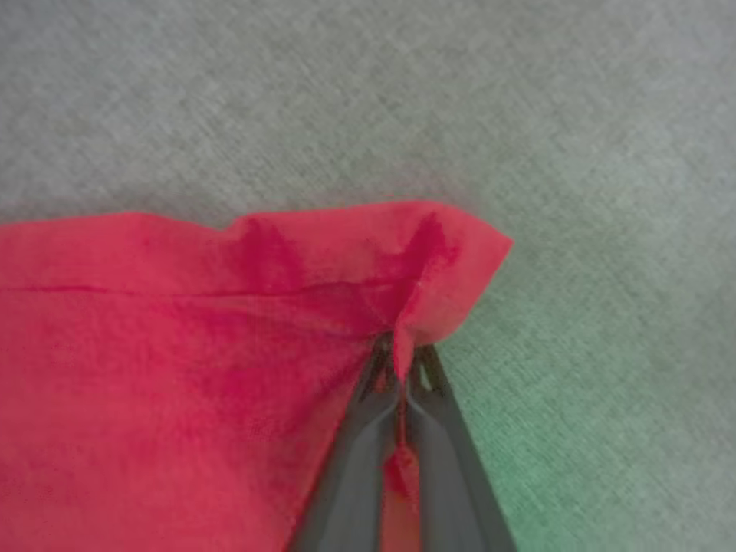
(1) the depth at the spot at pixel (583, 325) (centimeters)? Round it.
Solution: 10 centimeters.
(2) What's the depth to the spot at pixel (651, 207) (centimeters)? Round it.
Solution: 10 centimeters.
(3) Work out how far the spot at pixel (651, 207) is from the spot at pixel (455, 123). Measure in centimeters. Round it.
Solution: 6 centimeters.
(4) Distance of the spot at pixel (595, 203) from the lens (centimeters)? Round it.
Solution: 10 centimeters.
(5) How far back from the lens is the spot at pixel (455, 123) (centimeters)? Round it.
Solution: 10 centimeters.
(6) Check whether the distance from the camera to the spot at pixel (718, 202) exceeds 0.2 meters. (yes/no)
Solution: No.
